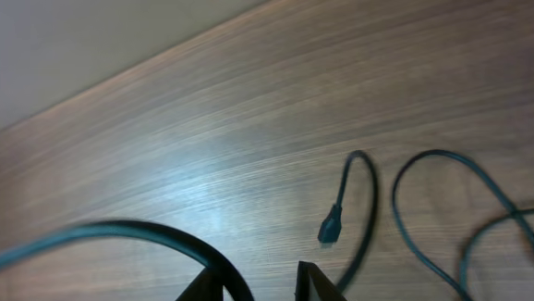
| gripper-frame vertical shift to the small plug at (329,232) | 0.156 m down |
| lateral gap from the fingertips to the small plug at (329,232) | 0.079 m right |
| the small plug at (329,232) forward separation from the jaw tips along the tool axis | 0.232 m |
